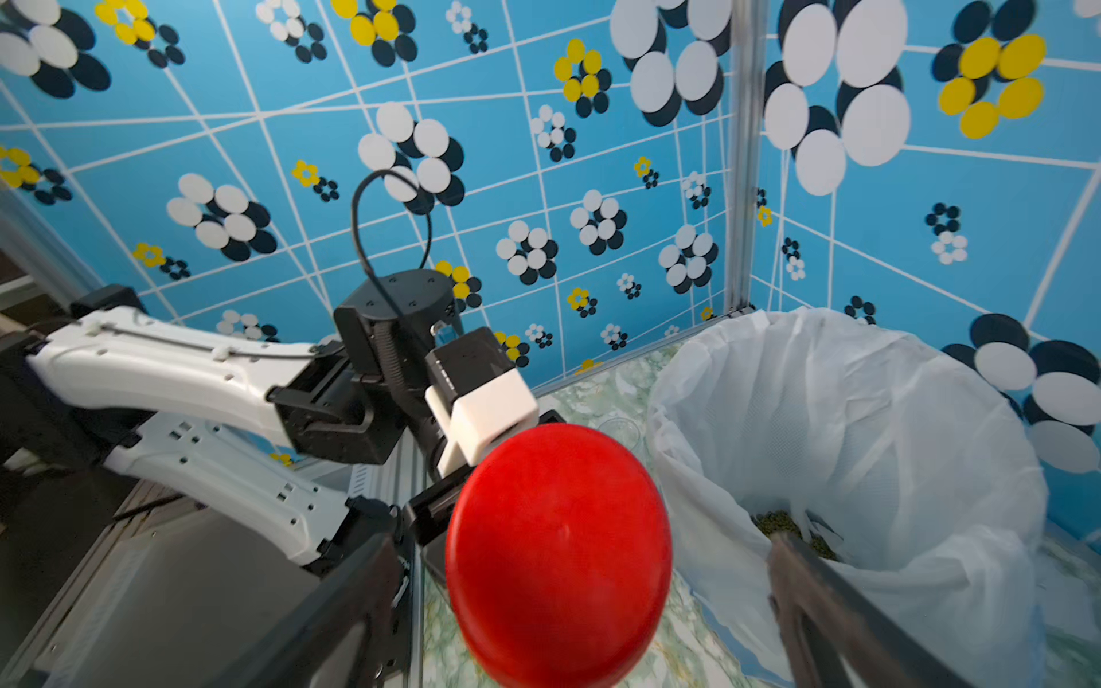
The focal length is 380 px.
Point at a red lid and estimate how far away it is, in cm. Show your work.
Location: (559, 543)
Edge pixels: (446, 555), (671, 555)
Size in the image = 671 - 446 = 225 px
Real size ~ 5.9 cm
Depth = focal length * real size / size in the image = 380 * 5.9 / 225 = 10.0 cm
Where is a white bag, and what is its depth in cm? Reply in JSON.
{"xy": [812, 414], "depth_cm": 39.1}
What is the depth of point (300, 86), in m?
0.477
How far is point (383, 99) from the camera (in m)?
0.508
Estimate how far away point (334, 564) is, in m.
0.424
